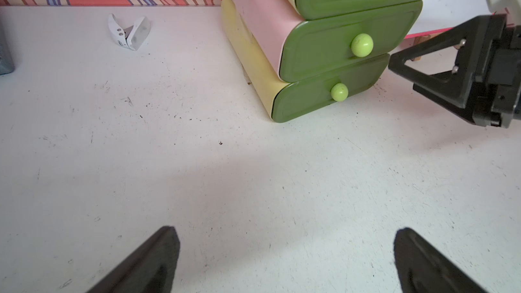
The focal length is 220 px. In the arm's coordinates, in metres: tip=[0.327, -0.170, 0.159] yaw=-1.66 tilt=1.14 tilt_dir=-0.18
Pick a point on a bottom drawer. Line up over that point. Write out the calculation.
Bottom drawer: at (288, 100)
Spot straight below the gripper: (264, 271)
Error right in the image ≈ 0.014 m
Error up in the image ≈ 0.162 m
Image right, in the arm's axes = (cos(yaw), sin(yaw)) = (cos(-1.66), sin(-1.66)) = (-0.089, -0.996)
Image up, in the arm's axes = (-sin(yaw), cos(yaw)) = (0.996, -0.089)
Move = error right · image right + error up · image up = 0.014 · (-0.089, -0.996) + 0.162 · (0.996, -0.089) = (0.160, -0.028) m
New position = tip + move = (0.327, -0.170) + (0.160, -0.028) = (0.487, -0.198) m
Distance to move = √(0.160² + (-0.028)²) = 0.162 m
Lined up before the move (within 0.02 m)? 0.162 ≥ 0.02, so no
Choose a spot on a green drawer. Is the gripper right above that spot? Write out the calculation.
Green drawer: at (317, 46)
Spot straight below the gripper: (264, 271)
Error right in the image ≈ 0.030 m
Error up in the image ≈ 0.167 m
Image right, in the arm's axes = (cos(yaw), sin(yaw)) = (cos(-1.66), sin(-1.66)) = (-0.089, -0.996)
Image up, in the arm's axes = (-sin(yaw), cos(yaw)) = (0.996, -0.089)
Move = error right · image right + error up · image up = 0.030 · (-0.089, -0.996) + 0.167 · (0.996, -0.089) = (0.164, -0.045) m
New position = tip + move = (0.327, -0.170) + (0.164, -0.045) = (0.491, -0.215) m
Distance to move = √(0.164² + (-0.045)²) = 0.170 m
Lined up (within 0.02 m)? 0.170 ≥ 0.02, so no
